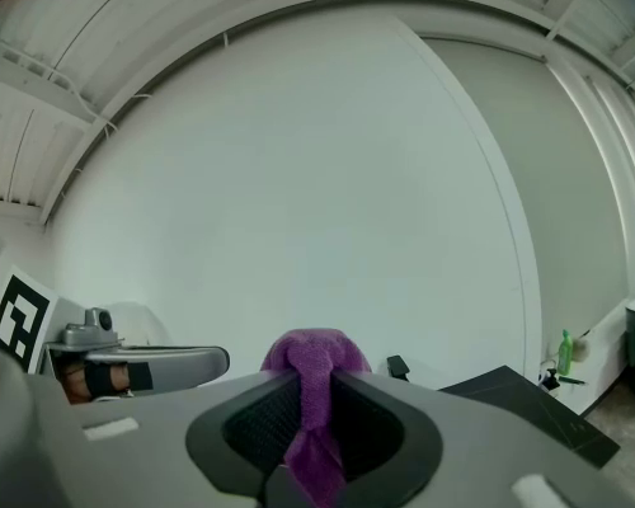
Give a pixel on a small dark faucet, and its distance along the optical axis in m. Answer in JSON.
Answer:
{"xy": [398, 368], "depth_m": 0.491}

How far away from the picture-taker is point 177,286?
28.65 inches

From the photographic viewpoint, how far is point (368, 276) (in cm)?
59.2

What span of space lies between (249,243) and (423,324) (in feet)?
2.16

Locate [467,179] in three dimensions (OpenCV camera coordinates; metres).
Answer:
(0.537, -0.283, 0.568)

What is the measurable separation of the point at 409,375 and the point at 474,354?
0.24 metres

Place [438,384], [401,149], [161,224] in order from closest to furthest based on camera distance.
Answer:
[438,384]
[401,149]
[161,224]

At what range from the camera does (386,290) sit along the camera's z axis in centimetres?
57.5

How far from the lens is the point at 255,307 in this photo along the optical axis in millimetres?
646

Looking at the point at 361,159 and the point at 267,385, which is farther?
the point at 361,159

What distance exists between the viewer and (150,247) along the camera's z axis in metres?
0.80

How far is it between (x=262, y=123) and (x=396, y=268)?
80.3 centimetres

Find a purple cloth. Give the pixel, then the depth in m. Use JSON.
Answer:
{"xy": [313, 393], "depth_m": 0.088}

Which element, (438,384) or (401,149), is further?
(401,149)

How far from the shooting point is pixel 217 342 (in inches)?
25.95

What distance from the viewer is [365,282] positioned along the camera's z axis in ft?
1.94

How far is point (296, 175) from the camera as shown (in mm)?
682

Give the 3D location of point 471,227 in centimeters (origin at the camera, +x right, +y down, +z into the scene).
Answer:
(52.2, -10.1, 54.5)

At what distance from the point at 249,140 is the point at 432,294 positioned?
918 mm
